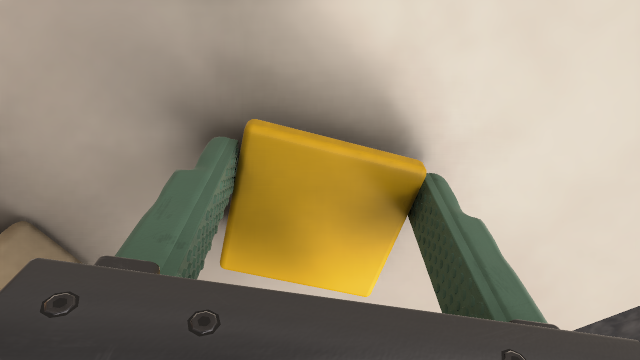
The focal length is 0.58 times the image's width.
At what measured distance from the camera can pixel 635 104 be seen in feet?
0.511

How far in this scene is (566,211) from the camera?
182 mm

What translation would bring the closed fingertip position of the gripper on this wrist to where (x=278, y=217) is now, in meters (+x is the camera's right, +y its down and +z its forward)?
(-0.019, 0.016, -0.003)

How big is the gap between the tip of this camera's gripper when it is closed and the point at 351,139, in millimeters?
23

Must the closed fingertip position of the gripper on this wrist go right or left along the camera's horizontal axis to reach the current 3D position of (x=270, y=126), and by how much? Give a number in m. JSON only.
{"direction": "left", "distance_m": 0.021}

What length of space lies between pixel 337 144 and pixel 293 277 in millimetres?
65

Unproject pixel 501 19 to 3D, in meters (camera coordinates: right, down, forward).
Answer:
(0.067, -0.059, 0.140)

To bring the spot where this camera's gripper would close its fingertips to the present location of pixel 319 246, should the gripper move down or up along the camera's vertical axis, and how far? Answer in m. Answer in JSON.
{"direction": "down", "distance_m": 0.029}

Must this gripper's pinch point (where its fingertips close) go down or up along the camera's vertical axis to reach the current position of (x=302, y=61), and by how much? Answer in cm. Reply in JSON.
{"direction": "up", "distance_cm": 4.5}

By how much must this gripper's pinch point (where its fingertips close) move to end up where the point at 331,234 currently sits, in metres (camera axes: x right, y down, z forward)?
(0.002, 0.023, 0.002)

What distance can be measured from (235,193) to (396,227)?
0.065 meters

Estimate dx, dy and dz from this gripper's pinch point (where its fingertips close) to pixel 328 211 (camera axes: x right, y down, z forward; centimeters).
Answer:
(0.1, 1.4, -0.4)

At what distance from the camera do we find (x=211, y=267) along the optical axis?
0.200 m

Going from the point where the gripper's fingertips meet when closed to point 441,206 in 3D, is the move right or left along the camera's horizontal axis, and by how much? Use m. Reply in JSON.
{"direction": "right", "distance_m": 0.039}

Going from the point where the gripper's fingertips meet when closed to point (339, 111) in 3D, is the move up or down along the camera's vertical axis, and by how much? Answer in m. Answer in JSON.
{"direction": "up", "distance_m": 0.027}

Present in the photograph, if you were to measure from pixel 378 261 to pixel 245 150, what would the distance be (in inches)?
2.90

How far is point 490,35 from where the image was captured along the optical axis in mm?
143

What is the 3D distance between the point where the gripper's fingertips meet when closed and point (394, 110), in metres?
0.040

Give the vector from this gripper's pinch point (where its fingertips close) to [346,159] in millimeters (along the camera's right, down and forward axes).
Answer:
(7, -6, -15)

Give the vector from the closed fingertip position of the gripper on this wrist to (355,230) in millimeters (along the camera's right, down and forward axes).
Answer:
(12, 22, 1)
